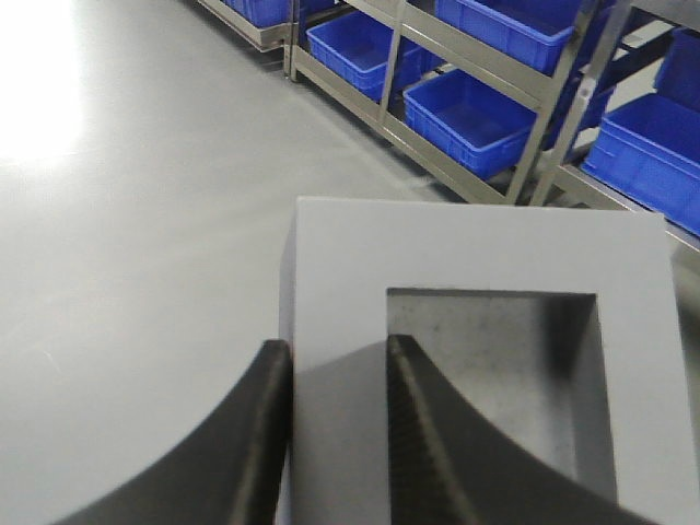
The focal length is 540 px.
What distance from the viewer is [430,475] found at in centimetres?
8.4

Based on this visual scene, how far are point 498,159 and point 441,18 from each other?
1.550 feet

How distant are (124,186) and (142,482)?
6.196 feet

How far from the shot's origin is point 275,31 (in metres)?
2.42

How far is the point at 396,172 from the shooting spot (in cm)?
205.8

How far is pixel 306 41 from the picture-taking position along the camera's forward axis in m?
2.42

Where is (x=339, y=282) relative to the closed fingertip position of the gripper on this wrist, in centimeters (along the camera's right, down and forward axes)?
(0.0, -2.0, 0.1)

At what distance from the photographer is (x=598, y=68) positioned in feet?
4.32

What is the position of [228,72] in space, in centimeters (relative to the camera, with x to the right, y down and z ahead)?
(-50.9, -77.4, 252.4)

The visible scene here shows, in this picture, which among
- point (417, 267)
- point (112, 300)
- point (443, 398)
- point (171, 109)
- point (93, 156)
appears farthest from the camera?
point (171, 109)

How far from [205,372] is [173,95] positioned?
1.42 metres

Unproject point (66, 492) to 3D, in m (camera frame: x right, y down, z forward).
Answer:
(-0.533, 0.499, 1.071)

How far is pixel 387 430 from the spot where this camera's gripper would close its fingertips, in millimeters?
16

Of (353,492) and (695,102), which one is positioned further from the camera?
(695,102)

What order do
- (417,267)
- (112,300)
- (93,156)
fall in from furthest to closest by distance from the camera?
(93,156) → (112,300) → (417,267)

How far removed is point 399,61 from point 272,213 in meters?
0.72

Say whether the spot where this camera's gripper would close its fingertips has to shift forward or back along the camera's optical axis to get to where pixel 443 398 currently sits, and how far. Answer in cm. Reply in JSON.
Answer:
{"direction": "back", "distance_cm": 2.7}

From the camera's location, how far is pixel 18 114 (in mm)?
2076

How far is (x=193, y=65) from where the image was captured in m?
2.54

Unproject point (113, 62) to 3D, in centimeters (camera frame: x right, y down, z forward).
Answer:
(-101.8, -80.1, 247.3)

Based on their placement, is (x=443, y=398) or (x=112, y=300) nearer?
(x=443, y=398)

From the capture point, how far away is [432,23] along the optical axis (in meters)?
1.70

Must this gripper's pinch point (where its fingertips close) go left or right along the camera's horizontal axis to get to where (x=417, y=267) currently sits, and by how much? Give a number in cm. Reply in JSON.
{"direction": "right", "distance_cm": 1.8}

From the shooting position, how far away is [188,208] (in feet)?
5.79

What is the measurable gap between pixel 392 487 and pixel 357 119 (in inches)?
89.69

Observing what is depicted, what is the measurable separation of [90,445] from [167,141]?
1210mm

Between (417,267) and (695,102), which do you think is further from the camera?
(695,102)
